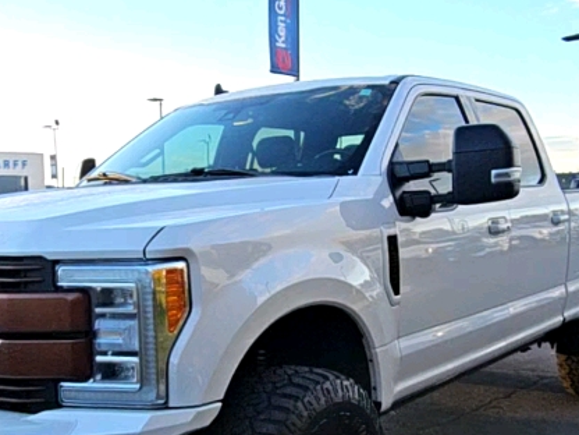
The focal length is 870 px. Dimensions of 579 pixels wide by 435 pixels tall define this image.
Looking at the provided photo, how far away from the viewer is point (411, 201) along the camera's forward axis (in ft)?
12.2

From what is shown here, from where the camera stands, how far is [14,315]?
2.59 m

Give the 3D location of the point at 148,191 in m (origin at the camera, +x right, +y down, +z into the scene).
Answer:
(-0.54, -0.09, 3.31)

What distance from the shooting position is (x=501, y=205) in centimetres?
471

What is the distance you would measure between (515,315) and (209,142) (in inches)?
77.5

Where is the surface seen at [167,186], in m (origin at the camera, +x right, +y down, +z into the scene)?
(-0.50, -0.12, 3.55)

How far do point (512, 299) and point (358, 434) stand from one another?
2054mm

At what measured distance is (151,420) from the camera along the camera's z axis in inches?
97.5

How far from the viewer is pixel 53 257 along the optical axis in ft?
8.59

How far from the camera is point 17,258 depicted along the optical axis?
8.66 feet

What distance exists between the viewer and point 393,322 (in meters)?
3.63

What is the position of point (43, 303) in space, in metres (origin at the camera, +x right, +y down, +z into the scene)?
(-0.75, 0.26, 2.57)

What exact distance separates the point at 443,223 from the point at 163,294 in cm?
186

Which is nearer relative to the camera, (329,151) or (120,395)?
(120,395)

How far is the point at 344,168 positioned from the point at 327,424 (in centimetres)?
123

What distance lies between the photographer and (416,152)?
4209 millimetres

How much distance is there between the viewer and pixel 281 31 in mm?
13283

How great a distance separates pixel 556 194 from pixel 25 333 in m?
3.90

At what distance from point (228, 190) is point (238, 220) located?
0.45 meters
